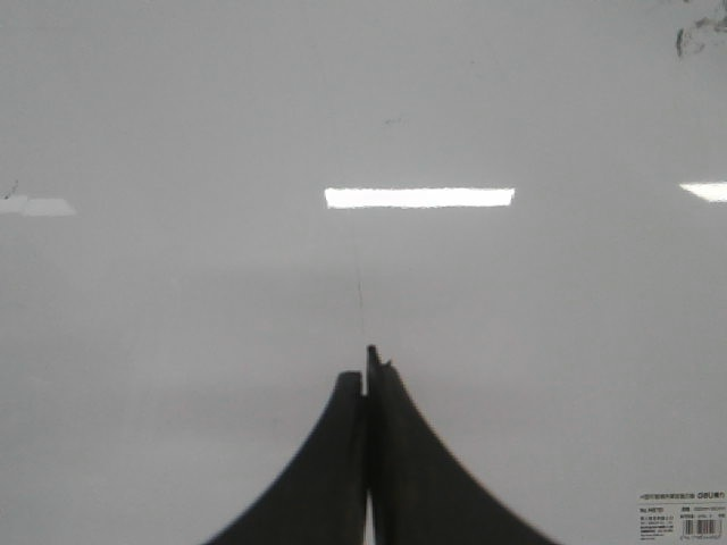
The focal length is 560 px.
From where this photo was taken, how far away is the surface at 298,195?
314 millimeters.
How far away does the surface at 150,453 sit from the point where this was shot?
322 millimeters.
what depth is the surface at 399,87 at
311 millimeters.
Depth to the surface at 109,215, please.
318 millimeters.
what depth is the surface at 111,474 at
323 millimeters.
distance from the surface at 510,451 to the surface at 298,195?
186 millimeters.
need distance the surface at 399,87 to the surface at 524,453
215 millimeters.
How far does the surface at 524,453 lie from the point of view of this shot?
313 millimeters.
